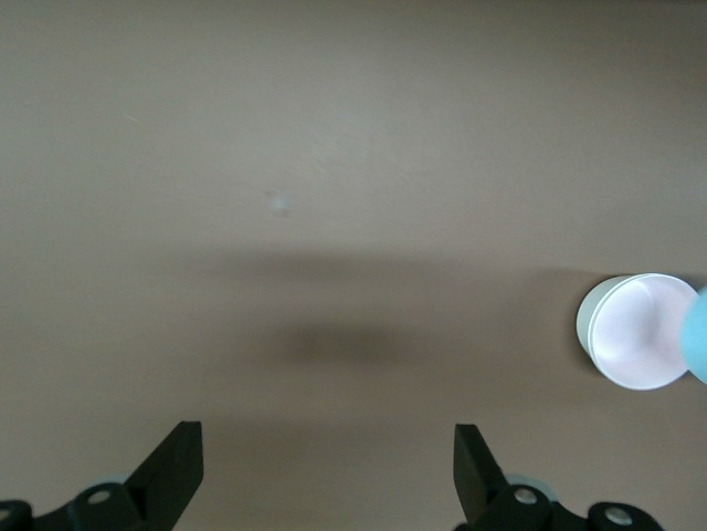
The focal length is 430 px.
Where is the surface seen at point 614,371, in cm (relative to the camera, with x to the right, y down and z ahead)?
(27.4, 10.7, 45.2)

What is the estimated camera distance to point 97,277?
436mm

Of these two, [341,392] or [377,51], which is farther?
[341,392]

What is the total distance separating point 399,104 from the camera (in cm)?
41.8

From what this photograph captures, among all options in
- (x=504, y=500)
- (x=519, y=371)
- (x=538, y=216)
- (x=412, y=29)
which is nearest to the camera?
(x=504, y=500)

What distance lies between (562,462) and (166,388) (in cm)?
45.7

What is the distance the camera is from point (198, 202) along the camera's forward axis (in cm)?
42.7

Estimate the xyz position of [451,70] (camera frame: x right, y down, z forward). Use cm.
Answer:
(9.2, -19.5, 41.5)

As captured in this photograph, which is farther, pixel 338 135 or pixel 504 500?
pixel 338 135

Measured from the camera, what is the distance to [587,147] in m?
0.432

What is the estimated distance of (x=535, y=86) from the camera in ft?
1.379

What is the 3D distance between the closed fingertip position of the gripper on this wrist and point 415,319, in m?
0.302

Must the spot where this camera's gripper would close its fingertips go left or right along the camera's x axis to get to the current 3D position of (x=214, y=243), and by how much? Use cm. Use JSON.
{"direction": "left", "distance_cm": 13.4}

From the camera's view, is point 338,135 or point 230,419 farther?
point 230,419

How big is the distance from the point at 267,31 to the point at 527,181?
0.965 feet

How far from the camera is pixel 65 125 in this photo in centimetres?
40.9

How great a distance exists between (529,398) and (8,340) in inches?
22.24

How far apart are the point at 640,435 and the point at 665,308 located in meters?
0.158

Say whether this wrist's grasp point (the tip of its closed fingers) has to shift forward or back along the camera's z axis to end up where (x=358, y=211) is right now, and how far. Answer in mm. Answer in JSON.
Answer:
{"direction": "forward", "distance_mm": 271}

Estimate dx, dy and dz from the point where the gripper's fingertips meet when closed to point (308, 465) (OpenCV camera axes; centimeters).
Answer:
(-4.4, 15.7, 31.7)

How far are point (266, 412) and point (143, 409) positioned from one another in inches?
5.29

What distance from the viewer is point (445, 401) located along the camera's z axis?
476 mm

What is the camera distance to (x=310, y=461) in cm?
48.0

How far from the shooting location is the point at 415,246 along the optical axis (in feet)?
1.455

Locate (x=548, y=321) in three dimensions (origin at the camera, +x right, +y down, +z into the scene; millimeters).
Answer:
(208, 56, 464)

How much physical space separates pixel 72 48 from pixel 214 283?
0.841 ft

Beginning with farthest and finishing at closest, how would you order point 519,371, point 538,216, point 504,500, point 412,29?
1. point 519,371
2. point 538,216
3. point 412,29
4. point 504,500
